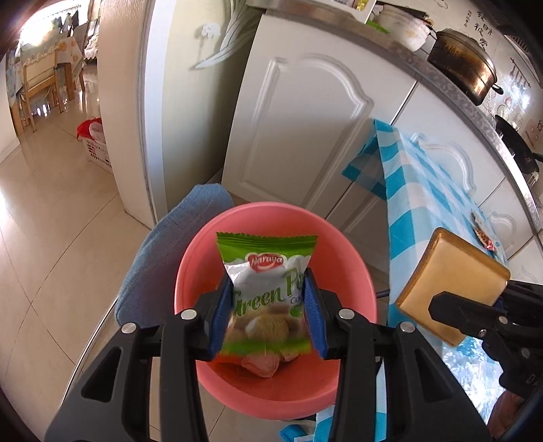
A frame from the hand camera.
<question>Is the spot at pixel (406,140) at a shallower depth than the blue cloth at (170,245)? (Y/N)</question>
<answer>N</answer>
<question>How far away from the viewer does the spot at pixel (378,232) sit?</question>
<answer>~0.645 m</answer>
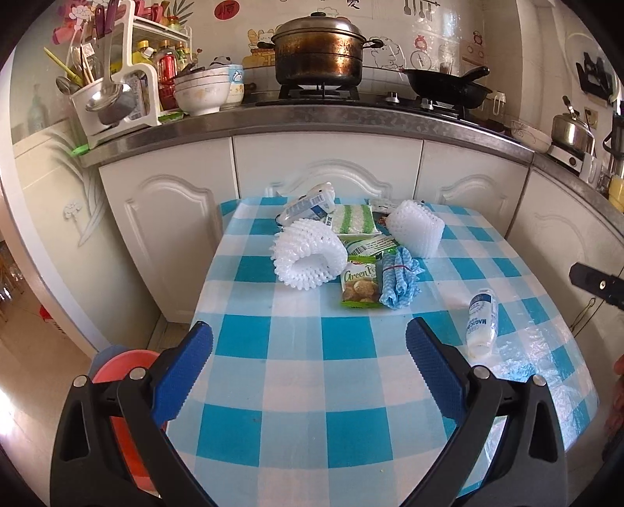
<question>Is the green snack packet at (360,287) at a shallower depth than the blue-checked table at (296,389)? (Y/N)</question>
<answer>N</answer>
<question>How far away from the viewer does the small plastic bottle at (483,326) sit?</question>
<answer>~0.204 m</answer>
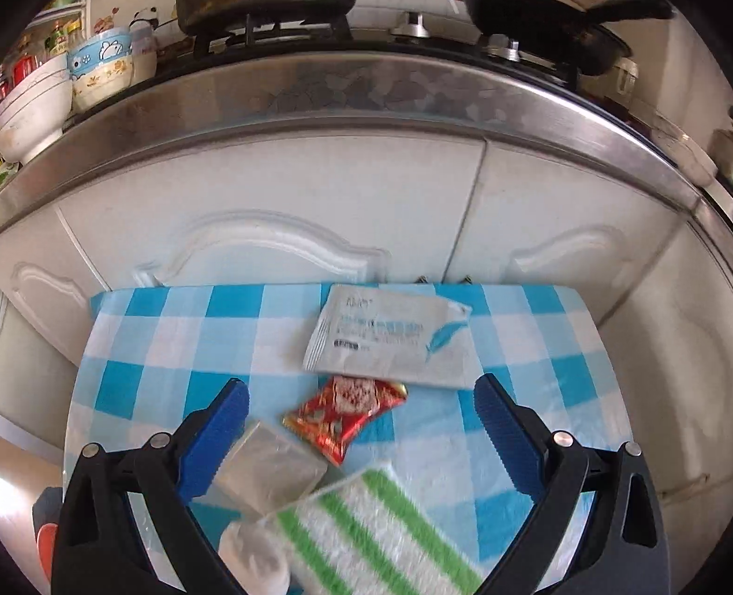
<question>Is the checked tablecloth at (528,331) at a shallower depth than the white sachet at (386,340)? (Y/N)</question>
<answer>N</answer>
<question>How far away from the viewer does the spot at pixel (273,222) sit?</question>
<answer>~0.225 m</answer>
